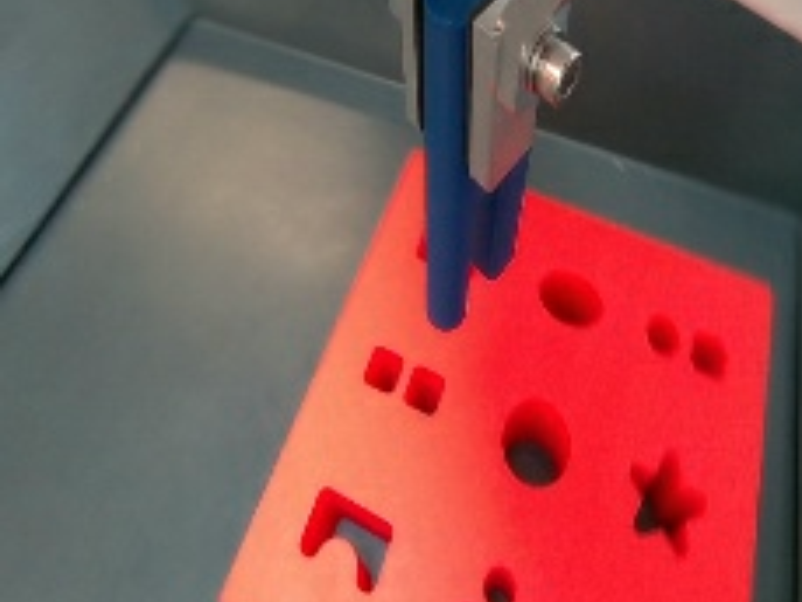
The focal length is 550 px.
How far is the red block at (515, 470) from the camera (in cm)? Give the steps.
True size ≈ 22.9 cm
Edges: (309, 390), (750, 561)
Size in the image = √((750 − 309)² + (561 − 390)²) = 473 px
Distance = focal length × true size / size in the image = 550 × 22.9 / 473 = 26.6 cm
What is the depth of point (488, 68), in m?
0.114
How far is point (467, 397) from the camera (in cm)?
29.5
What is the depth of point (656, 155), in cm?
41.3
